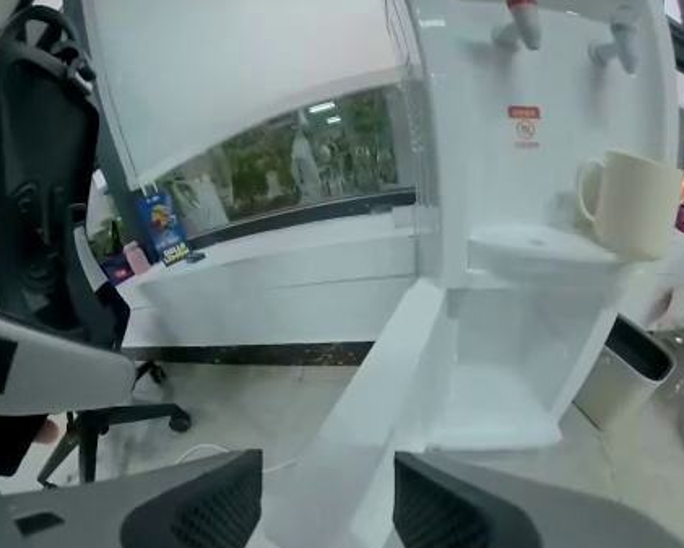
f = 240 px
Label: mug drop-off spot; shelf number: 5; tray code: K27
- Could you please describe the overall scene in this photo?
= The photo shows an indoor space with a white water dispenser whose lower door is open, beside a window with a partly lowered white blind. A black office chair stands on the left, and a bin is on the floor at the right. Two dark gripper fingers are visible at the bottom edge.
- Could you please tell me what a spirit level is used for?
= A spirit level is used to check whether a surface is perfectly horizontal or vertical.
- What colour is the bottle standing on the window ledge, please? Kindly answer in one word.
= Pink
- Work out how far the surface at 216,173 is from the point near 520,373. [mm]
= 1215
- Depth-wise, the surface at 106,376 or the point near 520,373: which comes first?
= surface at 106,376
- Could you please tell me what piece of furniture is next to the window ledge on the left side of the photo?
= An office chair
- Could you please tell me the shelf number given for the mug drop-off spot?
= The shelf number for the mug drop-off spot is 5.
